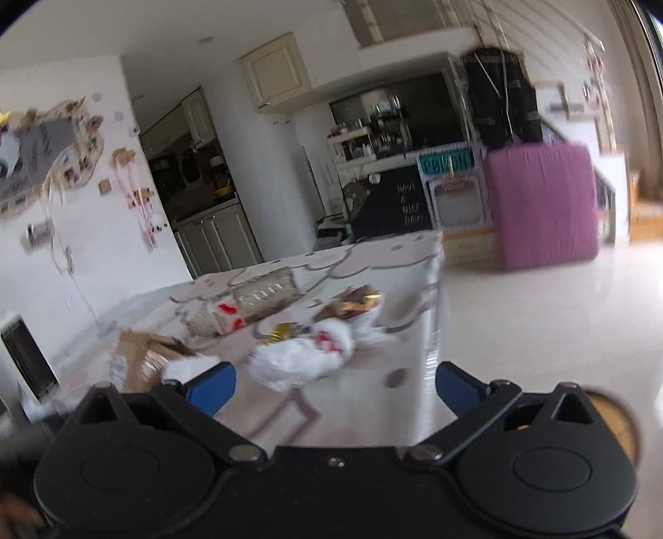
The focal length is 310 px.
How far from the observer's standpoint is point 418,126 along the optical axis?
2081 mm

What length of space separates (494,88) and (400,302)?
1.788 m

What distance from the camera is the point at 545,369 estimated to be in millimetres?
1037

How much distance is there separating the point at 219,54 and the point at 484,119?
71.45 inches

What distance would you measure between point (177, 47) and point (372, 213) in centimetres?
179.6

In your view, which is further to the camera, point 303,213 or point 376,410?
point 303,213

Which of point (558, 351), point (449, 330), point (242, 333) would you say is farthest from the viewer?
point (449, 330)

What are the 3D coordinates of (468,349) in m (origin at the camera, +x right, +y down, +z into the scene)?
(0.599, 0.284, 1.322)

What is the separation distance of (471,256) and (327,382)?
78.38 inches

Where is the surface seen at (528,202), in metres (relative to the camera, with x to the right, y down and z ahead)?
(1.128, -0.510, 1.534)

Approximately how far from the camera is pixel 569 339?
111.3cm

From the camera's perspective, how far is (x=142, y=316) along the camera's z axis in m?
0.794

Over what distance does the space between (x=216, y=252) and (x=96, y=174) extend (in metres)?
1.789

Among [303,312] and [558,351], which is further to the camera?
[558,351]

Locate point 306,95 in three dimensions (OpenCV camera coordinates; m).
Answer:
(-0.236, -1.388, 1.920)

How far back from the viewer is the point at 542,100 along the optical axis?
1.341 meters

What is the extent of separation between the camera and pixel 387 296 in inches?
17.26

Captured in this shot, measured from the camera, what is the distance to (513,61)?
1258 millimetres

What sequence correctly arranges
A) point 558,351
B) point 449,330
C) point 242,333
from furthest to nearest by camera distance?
1. point 449,330
2. point 558,351
3. point 242,333

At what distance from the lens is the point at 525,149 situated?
143.8 cm

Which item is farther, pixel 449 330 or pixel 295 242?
pixel 295 242

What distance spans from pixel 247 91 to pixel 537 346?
8.062 feet

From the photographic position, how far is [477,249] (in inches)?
78.61
